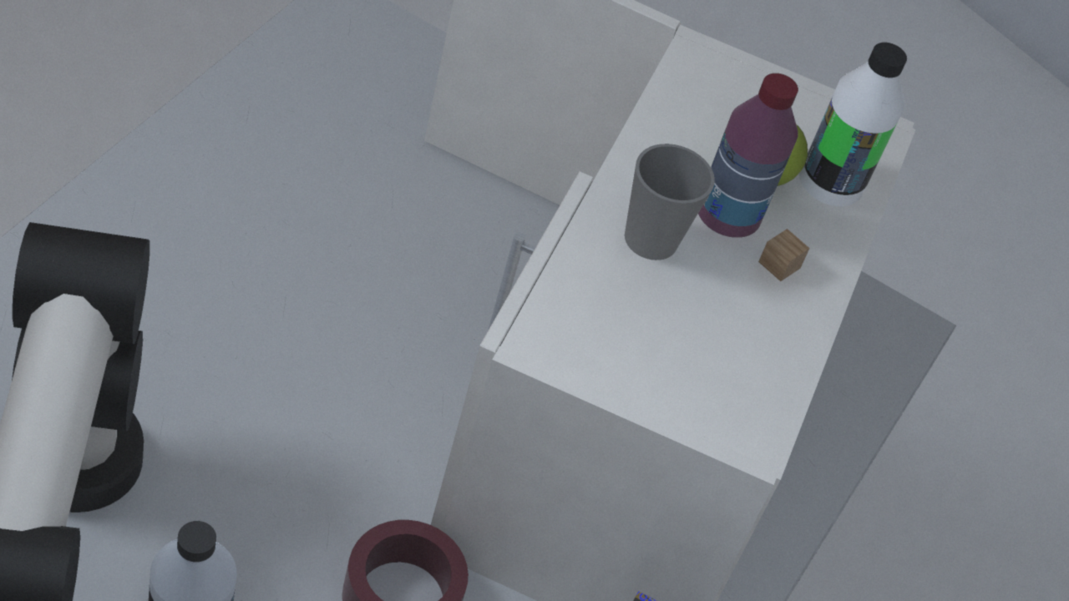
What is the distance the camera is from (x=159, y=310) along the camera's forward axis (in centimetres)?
178.1

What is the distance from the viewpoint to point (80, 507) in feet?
5.28

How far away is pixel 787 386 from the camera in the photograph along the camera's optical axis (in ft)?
4.87

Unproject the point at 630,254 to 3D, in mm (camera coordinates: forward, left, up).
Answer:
(1546, -81, 39)

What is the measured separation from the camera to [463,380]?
70.79 inches

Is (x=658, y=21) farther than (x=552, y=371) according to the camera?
Yes

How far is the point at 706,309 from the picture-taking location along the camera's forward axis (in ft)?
5.00

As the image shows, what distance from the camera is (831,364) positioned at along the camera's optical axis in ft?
6.25

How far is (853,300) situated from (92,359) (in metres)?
0.88

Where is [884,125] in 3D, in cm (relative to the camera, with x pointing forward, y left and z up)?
(155.8, -29.9, 15.0)

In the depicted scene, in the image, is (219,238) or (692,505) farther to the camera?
(219,238)

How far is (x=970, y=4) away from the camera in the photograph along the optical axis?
3610 mm

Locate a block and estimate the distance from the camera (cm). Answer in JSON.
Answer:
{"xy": [783, 255], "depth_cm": 154.3}

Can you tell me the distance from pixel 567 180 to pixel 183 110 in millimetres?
421

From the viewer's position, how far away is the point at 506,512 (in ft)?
5.18

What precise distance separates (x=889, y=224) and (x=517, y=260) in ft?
5.39

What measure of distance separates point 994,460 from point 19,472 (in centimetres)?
187.1

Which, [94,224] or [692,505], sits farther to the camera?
[94,224]
